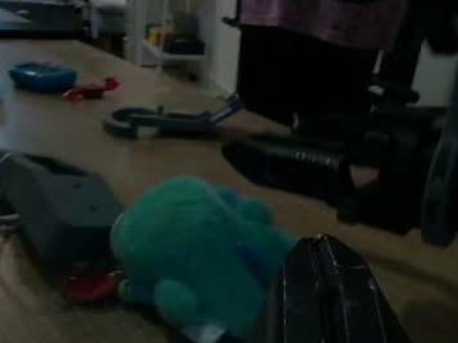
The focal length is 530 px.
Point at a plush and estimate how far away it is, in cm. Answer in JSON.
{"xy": [195, 250], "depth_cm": 28.1}
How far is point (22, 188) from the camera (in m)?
0.33
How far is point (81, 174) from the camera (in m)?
0.36
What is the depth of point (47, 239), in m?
0.29
